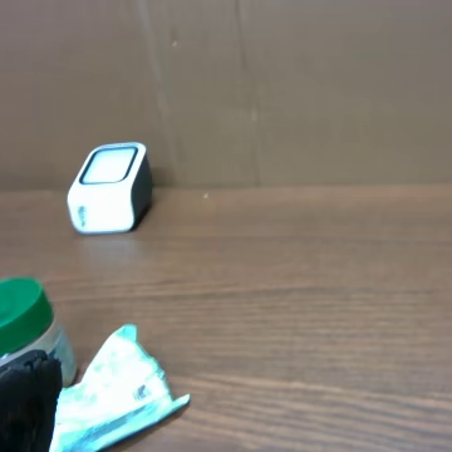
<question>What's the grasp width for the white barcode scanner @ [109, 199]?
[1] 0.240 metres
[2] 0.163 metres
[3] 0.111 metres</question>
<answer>[3]</answer>
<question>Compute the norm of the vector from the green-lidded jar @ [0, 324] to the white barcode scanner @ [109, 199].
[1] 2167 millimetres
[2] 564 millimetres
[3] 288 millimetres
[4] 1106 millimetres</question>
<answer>[3]</answer>
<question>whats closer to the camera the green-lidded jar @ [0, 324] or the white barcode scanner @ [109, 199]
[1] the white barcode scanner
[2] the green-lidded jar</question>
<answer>[2]</answer>
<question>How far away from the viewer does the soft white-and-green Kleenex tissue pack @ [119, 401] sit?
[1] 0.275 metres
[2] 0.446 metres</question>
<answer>[1]</answer>
